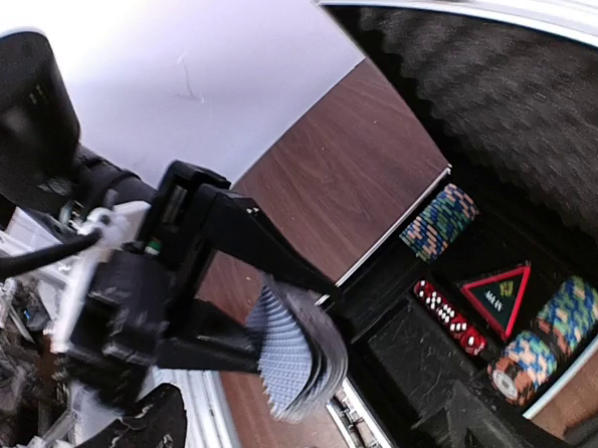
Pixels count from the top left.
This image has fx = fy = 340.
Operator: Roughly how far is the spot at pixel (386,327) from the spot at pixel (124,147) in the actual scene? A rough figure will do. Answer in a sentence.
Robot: Measured in 3D, the distance from the spot at pixel (386,327) to the spot at pixel (124,147) is 21 inches.
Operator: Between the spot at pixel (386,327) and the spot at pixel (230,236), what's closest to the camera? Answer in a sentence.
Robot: Between the spot at pixel (386,327) and the spot at pixel (230,236), the one closer to the camera is the spot at pixel (230,236).
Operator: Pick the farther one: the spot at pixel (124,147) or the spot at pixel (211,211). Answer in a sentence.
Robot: Checking the spot at pixel (124,147) against the spot at pixel (211,211), the farther from the camera turns out to be the spot at pixel (124,147).
